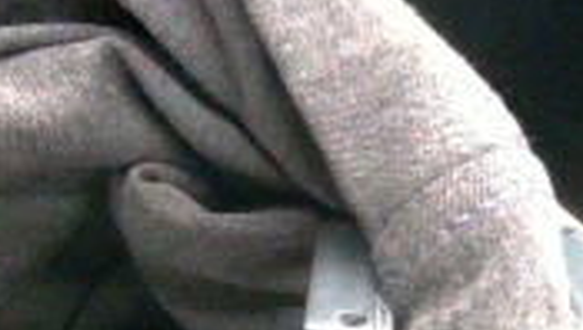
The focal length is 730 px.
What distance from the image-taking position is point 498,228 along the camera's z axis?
0.267 ft

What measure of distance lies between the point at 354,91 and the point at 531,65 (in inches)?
50.89

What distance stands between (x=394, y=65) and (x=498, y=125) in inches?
0.59

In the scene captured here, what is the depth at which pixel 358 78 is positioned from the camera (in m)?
0.093

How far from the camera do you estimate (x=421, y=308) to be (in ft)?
0.276

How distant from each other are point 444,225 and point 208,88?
44mm

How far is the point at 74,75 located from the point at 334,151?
4.3 centimetres

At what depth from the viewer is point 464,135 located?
0.087 metres

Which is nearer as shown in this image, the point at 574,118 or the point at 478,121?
the point at 478,121

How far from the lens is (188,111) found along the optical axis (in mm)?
112

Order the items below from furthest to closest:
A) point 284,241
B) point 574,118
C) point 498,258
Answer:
point 574,118
point 284,241
point 498,258

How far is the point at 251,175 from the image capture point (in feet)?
0.373

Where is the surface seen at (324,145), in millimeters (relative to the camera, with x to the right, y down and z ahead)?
(4, -2, 92)

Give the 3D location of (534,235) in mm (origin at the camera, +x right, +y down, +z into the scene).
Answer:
(28, 8, 81)

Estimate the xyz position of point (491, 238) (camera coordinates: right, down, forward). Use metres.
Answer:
(0.023, 0.008, 0.081)

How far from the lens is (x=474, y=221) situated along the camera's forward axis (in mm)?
82

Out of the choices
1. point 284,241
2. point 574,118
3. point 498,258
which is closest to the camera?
point 498,258

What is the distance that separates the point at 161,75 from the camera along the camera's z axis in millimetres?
113

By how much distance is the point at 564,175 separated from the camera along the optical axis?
127.8cm

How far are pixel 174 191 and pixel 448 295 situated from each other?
5.1cm

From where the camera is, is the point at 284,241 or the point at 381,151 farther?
the point at 284,241
